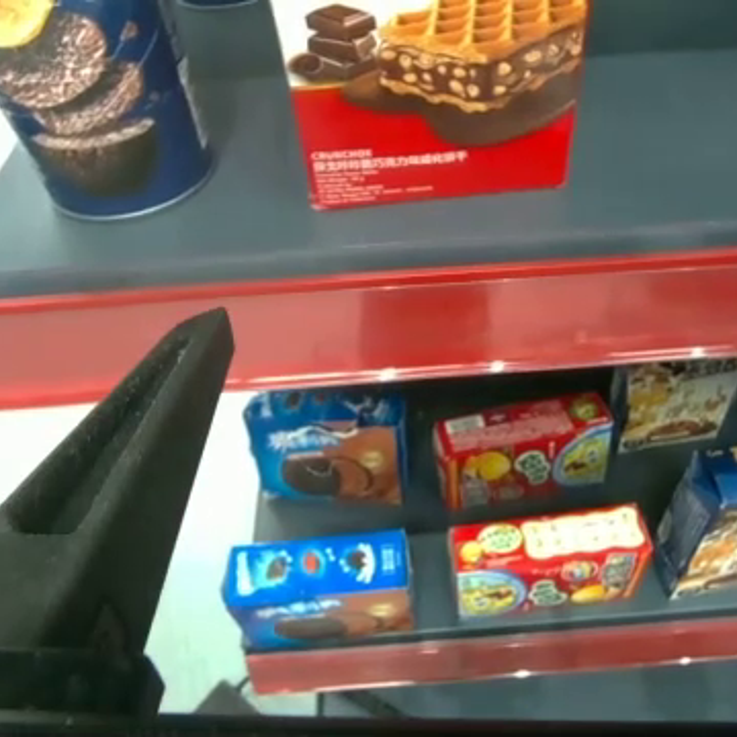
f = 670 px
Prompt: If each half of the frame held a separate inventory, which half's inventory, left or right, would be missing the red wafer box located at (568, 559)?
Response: left

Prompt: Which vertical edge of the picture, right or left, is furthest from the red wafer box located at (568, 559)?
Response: left

